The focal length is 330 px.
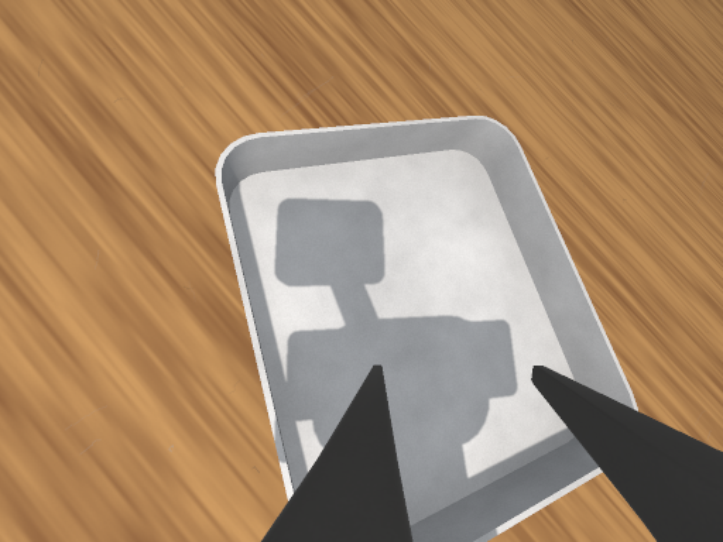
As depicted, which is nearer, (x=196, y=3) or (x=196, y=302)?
(x=196, y=302)

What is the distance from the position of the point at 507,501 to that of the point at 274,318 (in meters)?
0.128

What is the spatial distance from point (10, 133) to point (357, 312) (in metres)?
0.179

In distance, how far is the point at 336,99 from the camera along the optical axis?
0.661 ft

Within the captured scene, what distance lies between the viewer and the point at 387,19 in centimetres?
23.3

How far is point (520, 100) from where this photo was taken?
24.5 centimetres

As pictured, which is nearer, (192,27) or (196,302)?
(196,302)

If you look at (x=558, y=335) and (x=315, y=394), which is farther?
(x=558, y=335)

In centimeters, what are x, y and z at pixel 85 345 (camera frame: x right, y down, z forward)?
(-11.3, 3.0, 13.4)

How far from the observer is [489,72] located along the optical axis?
245mm

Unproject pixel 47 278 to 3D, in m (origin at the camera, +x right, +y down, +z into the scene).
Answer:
(-0.132, 0.003, 0.137)

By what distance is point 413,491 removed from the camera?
5.79 inches

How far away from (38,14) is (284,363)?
0.218 meters

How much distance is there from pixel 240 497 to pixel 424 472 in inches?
3.15

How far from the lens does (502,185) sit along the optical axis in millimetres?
203

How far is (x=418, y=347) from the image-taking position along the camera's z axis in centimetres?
16.7

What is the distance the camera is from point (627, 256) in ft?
0.747

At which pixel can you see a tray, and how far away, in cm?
(421, 301), 17.4 cm
